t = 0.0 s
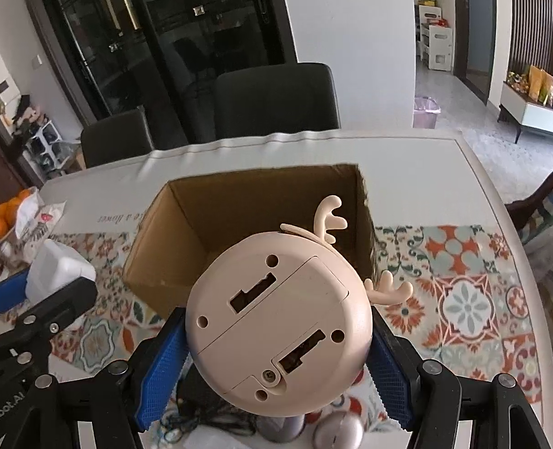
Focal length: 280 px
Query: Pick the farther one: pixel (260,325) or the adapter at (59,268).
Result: The adapter at (59,268)
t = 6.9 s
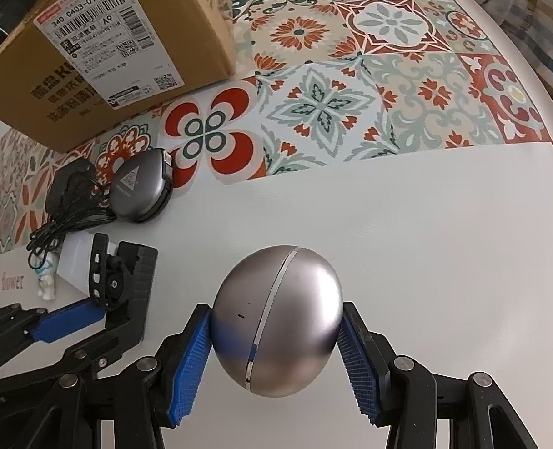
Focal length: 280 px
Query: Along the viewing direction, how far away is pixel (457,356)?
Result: Approx. 13.0 cm
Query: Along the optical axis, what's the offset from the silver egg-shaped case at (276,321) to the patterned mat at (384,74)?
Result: Approx. 9.3 cm
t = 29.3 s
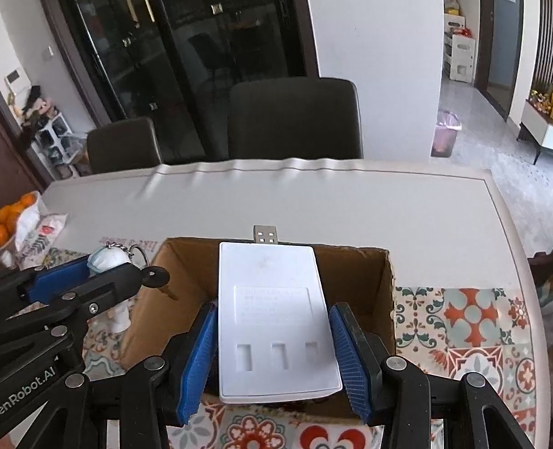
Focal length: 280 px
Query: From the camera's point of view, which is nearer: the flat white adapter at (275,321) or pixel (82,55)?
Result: The flat white adapter at (275,321)
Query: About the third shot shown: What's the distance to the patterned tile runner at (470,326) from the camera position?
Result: Approx. 29.8 cm
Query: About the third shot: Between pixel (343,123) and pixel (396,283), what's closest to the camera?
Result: Pixel (396,283)
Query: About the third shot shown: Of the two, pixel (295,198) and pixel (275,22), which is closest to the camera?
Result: Pixel (295,198)
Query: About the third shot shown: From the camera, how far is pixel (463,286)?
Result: Approx. 33.9 cm
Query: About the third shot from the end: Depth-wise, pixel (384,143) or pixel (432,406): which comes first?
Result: Pixel (432,406)
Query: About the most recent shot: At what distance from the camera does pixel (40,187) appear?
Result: Approx. 171.0 cm
